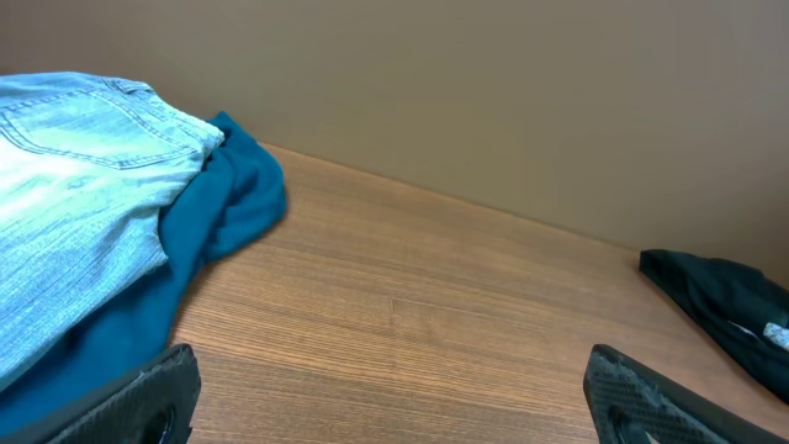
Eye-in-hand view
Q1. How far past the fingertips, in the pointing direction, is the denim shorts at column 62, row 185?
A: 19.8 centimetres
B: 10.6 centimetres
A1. A

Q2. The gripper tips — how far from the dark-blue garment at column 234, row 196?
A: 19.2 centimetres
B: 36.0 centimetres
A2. B

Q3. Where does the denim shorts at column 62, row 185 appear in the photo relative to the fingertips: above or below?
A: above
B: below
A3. A

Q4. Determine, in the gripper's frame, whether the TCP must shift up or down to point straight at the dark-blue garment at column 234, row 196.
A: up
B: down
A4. B

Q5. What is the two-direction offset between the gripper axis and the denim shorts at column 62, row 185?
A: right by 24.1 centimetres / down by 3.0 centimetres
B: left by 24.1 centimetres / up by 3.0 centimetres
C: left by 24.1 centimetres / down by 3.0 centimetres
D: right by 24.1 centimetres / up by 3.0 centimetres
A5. C

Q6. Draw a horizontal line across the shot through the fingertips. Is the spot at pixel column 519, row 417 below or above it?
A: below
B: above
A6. A

